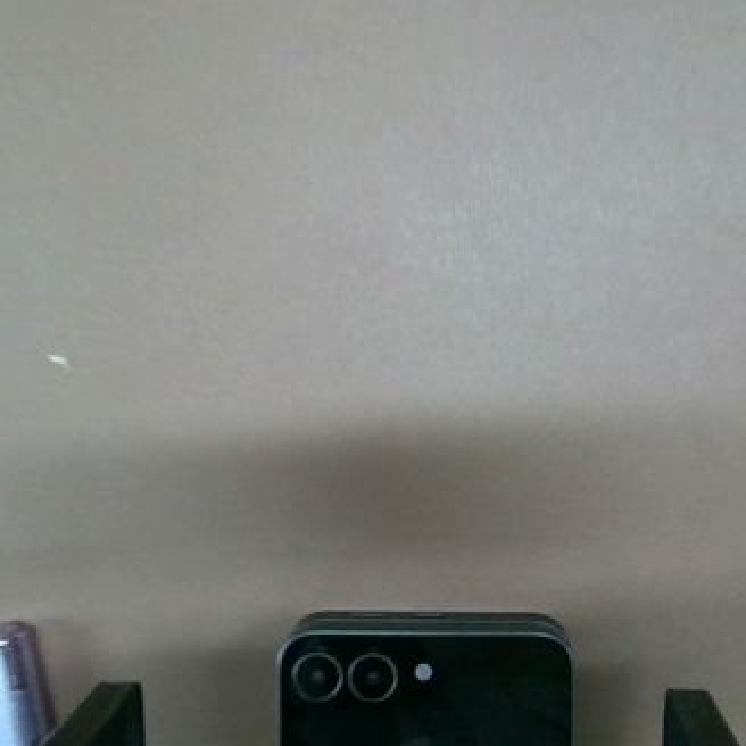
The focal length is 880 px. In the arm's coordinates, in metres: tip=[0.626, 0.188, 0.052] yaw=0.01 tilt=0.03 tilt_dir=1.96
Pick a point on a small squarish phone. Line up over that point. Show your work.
Small squarish phone: at (421, 722)
Going straight down, the gripper lands at: (422, 620)
Gap right in the picture ≈ 0.000 m
Gap up in the picture ≈ -0.024 m
Picture right, in the arm's axes = (cos(yaw), sin(yaw)) = (cos(0.01), sin(0.01)) = (1.000, 0.010)
Picture up, in the arm's axes = (-sin(yaw), cos(yaw)) = (-0.010, 1.000)
Move = gap right · picture right + gap up · picture up = 0.000 · (1.000, 0.010) + (-0.024) · (-0.010, 1.000) = (0.000, -0.024) m
Goal = tip + move = (0.626, 0.188) + (0.000, -0.024) = (0.626, 0.164) m
Distance to move = √(0.000² + (-0.024)²) = 0.024 m
Lined up to begin with (within 0.02 m)? 0.024 ≥ 0.02, so no
